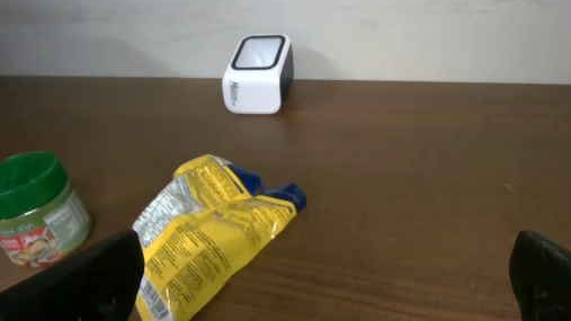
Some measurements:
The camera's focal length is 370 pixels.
Would a 0.09 meters advance of the TCP along its approach vector fall short of the green lid? Answer yes or no.
yes
Does the yellow packet lie closer than 0.12 meters to the tips of the claw? Answer yes or no.
no
left or right to line up w/ the green lid?
The lateral correction needed for the green lid is to the left.
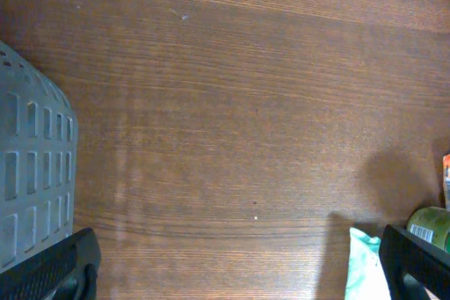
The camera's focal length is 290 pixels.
Would a 0.05 meters advance of the TCP along its approach vector fall short of the grey slotted basket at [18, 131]? Answer yes or no.
yes
left or right to line up w/ the grey slotted basket?
The lateral correction needed for the grey slotted basket is to the left.
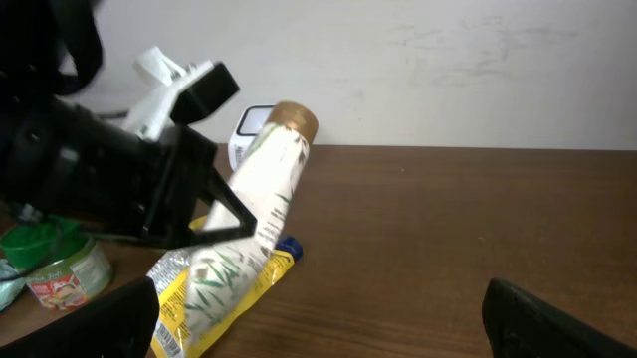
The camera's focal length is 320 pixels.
Would a 0.068 meters advance of the TCP along its approach vector fall short of the green lid? Answer yes or no.
yes
left or right to line up w/ the green lid?
The lateral correction needed for the green lid is to the left.
